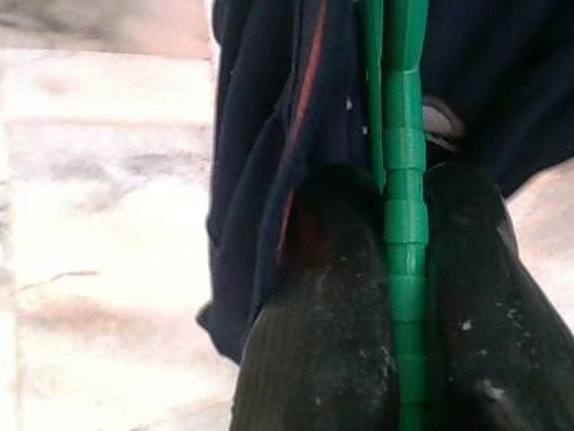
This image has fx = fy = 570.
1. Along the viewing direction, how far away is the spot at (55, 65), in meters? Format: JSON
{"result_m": 0.842}
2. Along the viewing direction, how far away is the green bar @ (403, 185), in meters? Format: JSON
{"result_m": 0.077}
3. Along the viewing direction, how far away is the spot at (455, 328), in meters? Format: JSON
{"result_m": 0.060}
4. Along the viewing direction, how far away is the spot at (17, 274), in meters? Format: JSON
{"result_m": 0.745}
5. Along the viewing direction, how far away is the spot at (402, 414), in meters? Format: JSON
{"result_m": 0.061}
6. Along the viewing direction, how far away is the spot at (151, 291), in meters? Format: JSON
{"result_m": 0.749}
